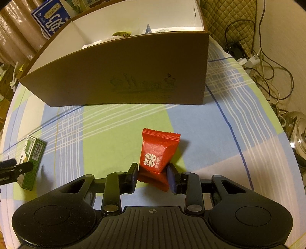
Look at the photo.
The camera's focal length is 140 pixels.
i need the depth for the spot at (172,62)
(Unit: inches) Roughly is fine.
Approximately 5 inches

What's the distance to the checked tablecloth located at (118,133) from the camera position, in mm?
Approximately 212 millimetres

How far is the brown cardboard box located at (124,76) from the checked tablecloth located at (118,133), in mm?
Approximately 87 millimetres

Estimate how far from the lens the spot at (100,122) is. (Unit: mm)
Approximately 231 millimetres

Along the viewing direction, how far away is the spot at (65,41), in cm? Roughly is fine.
Approximately 28 centimetres

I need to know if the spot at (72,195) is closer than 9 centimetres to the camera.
Yes

